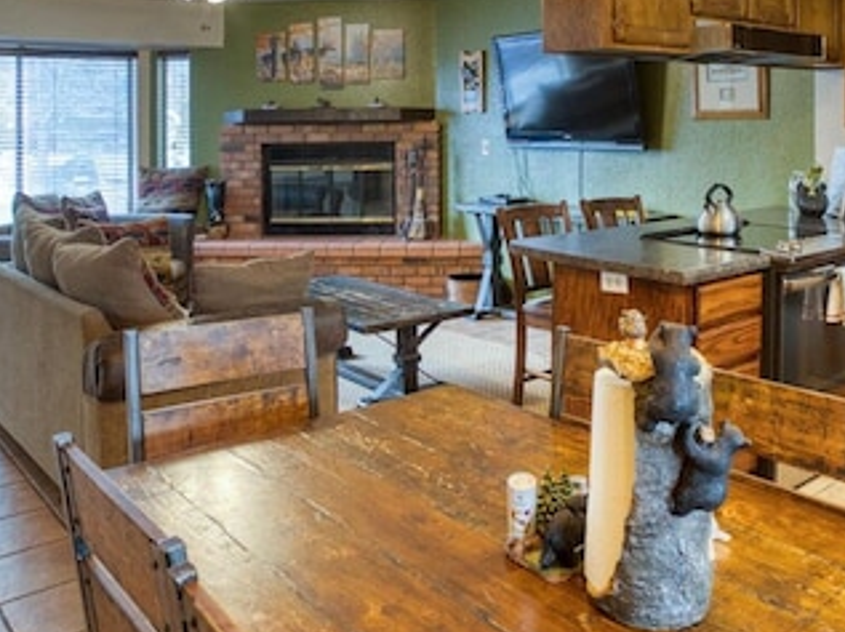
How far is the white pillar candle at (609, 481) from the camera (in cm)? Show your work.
Opposite edges: (613, 370), (601, 598)
Physical size: about 27.8 cm
Apparent size = sqrt((613 - 601)^2 + (598 - 370)^2) = 228 px
Focal length: about 890 px
Distance = focal length * physical size / apparent size = 890 * 27.8 / 228 = 108.5 cm
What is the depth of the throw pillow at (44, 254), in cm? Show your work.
Opposite edges: (25, 241), (106, 241)
Physical size: about 31.2 cm
Apparent size = 106 - 25 = 81 px
Distance = focal length * physical size / apparent size = 890 * 31.2 / 81 = 342.8 cm
